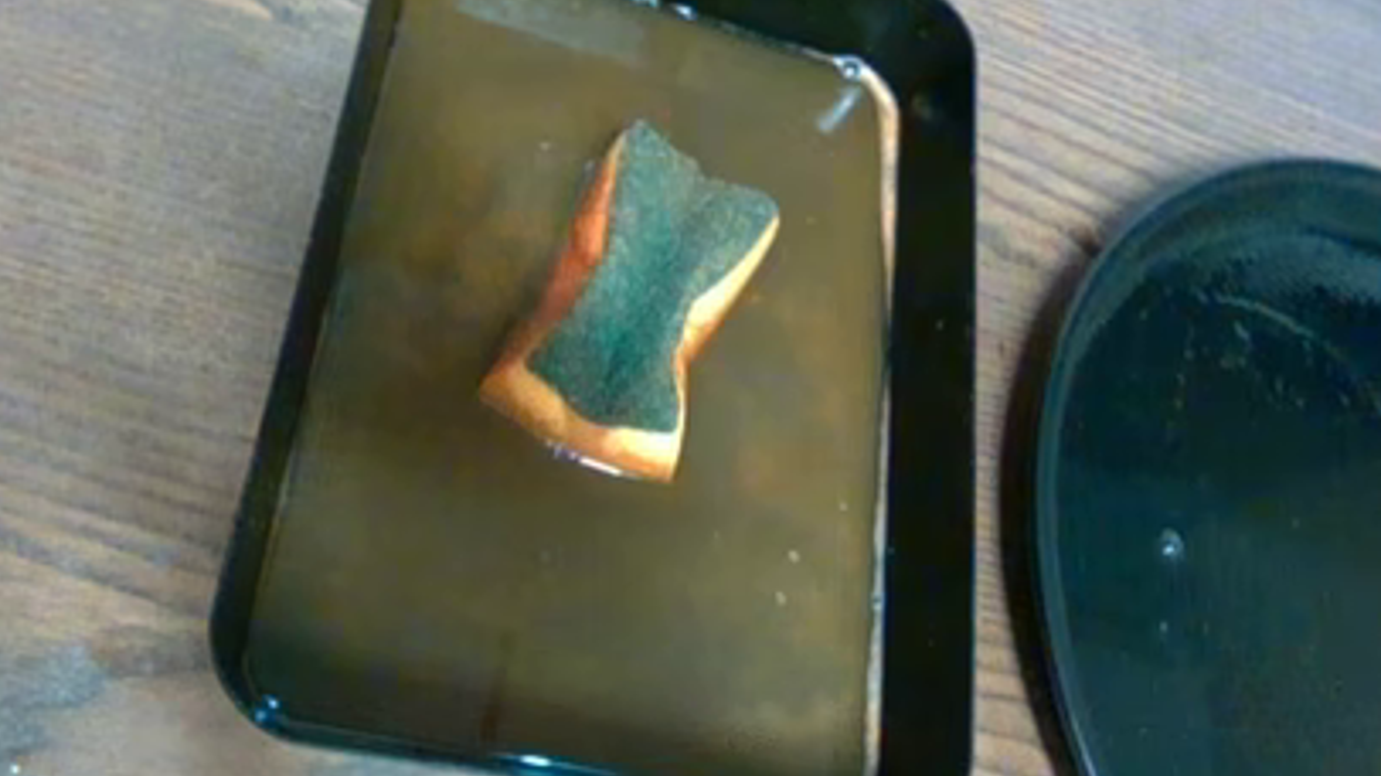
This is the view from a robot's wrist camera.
Taking the small tray seen at (x=352, y=689) as the fixed target, in which direction, right or left, must the sponge travel within the frame?
Answer:
left
In terms of width, is the sponge smaller than 100 mm?
Answer:
yes
To reach the sponge, which vertical direction in the picture must the small tray seen at (x=352, y=689) travel?
Answer:
up
